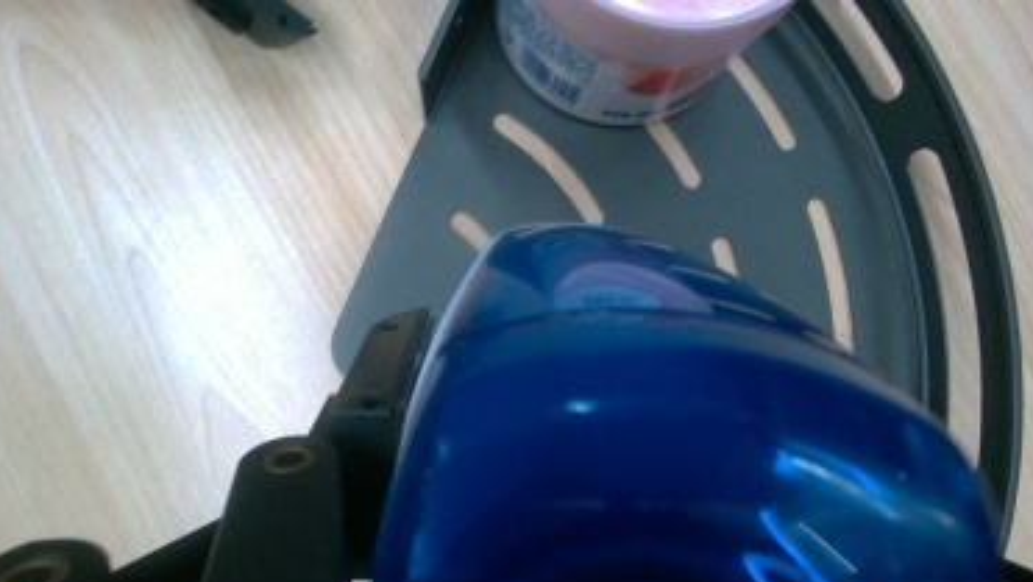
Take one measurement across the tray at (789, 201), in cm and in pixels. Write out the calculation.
True size: about 20.2 cm
Opposite edges: (423, 131), (1012, 289)
Size in pixels = sqrt((1012 - 423)^2 + (289 - 131)^2) = 610 px
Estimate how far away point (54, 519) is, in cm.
21.8
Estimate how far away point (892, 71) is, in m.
0.23
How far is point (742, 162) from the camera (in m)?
0.23
